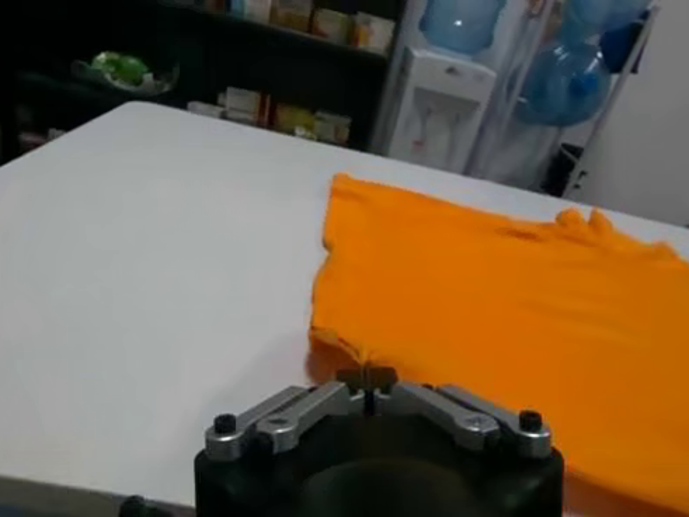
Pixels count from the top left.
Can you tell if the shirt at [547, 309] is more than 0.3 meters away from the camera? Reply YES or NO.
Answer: YES
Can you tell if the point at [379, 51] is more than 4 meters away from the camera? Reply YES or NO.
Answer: NO
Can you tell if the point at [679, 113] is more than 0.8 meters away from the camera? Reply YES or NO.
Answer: YES
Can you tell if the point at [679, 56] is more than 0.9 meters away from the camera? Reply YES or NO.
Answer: YES
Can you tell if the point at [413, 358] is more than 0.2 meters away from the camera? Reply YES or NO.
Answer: YES
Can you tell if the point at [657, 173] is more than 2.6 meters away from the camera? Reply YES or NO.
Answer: NO
